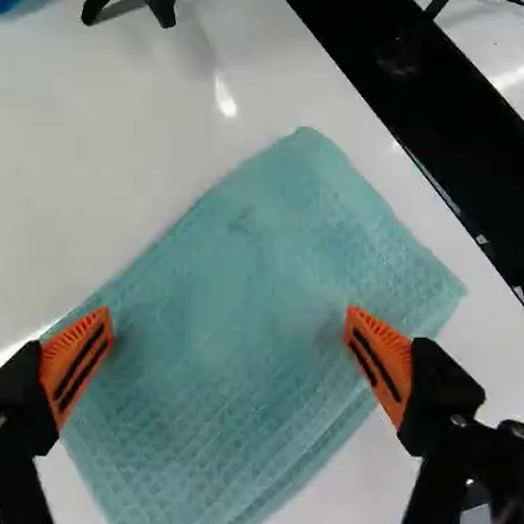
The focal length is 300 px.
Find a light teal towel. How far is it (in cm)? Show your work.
Location: (227, 390)
Edges: (88, 484), (394, 217)
Span in the image = √((394 − 88)² + (484 − 217)²) = 406 px
Real span ≈ 25.1 cm
Distance from the camera = focal length × real span / span in the image = 300 × 25.1 / 406 = 18.5 cm
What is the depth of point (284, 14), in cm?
24.5
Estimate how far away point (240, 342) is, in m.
0.185
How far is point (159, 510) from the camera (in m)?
0.166
